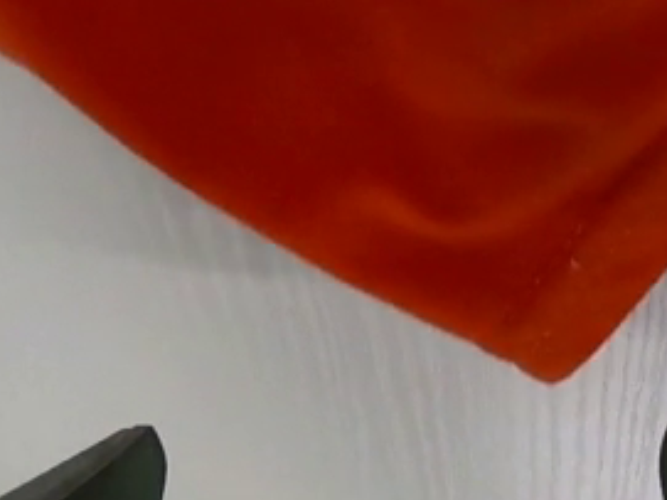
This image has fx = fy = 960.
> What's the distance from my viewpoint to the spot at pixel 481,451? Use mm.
Depth: 204 mm.
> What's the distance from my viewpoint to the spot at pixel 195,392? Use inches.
It's roughly 8.5 in from the lens.
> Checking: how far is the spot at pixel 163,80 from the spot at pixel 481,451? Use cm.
11.1 cm or so.
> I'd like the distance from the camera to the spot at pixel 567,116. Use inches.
4.6 in, roughly.
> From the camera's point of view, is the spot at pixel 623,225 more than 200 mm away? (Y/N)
N
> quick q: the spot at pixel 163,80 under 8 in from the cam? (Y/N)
Y
